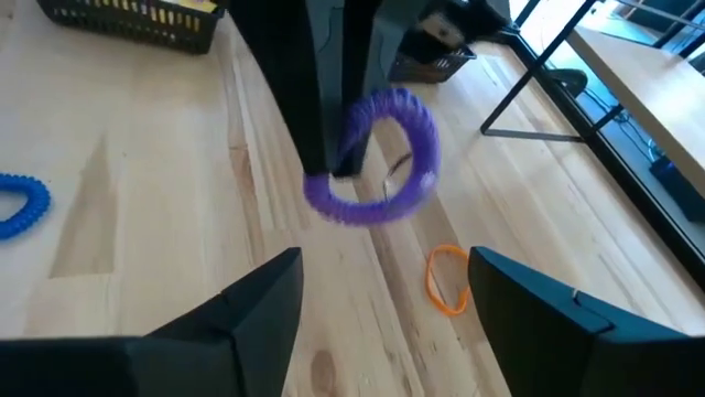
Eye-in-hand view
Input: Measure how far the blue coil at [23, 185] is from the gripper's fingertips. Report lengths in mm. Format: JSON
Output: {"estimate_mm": 250}
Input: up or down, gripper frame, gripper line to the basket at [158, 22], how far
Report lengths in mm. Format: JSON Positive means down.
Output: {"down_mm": -91}
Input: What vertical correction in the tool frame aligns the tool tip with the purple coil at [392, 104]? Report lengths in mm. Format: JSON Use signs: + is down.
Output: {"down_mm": -44}
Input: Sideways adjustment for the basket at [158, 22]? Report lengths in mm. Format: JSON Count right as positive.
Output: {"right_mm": -191}
